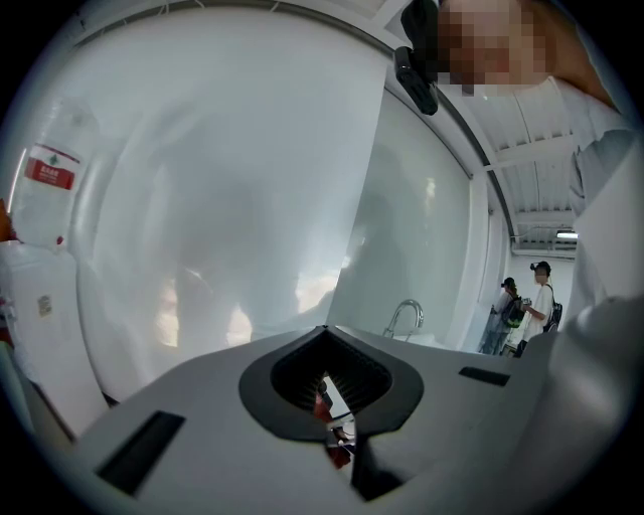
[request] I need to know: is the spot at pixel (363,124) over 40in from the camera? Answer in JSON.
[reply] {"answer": false}
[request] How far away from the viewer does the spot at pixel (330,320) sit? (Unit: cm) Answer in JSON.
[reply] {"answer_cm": 69.9}
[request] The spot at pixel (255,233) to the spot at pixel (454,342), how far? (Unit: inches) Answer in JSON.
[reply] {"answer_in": 81.9}
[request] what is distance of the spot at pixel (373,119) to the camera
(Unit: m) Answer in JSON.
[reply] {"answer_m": 0.579}
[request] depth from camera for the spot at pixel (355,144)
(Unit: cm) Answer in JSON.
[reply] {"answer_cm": 54.5}
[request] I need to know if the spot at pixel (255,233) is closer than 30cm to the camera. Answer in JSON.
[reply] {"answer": false}
